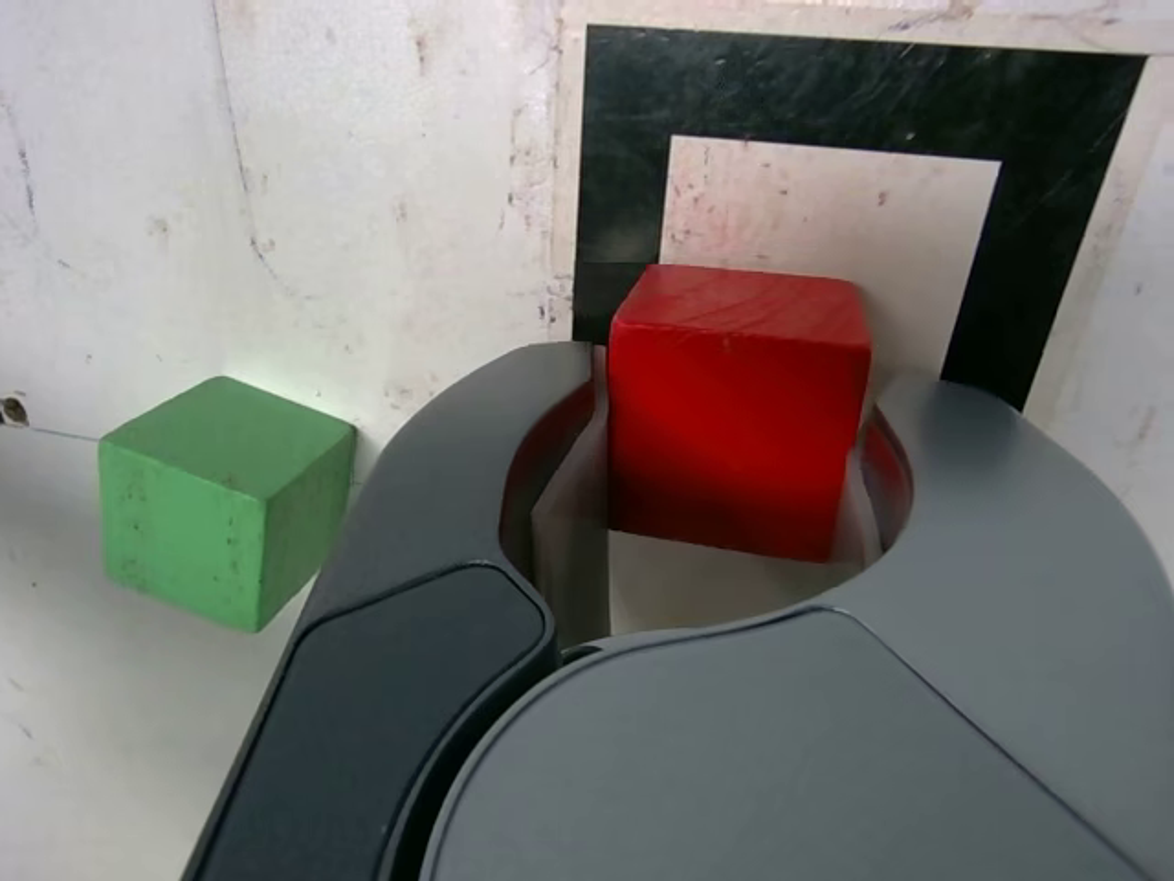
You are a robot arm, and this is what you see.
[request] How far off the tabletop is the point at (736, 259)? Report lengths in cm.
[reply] Around 0.0 cm
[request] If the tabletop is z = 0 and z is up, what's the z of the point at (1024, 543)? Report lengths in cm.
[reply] Around 8.5 cm
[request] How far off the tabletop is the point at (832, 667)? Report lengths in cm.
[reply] Around 10.2 cm
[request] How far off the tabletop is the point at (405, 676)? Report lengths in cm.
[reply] Around 10.7 cm
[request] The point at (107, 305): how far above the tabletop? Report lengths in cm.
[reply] Around 0.0 cm
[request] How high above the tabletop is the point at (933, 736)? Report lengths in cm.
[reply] Around 10.8 cm
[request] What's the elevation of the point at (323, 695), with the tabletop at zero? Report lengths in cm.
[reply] Around 10.9 cm
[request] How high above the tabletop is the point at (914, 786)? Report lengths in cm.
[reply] Around 11.2 cm
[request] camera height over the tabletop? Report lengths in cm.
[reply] Around 15.2 cm
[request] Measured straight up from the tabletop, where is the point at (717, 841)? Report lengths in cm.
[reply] Around 11.8 cm
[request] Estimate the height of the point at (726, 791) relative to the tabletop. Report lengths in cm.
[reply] Around 11.4 cm
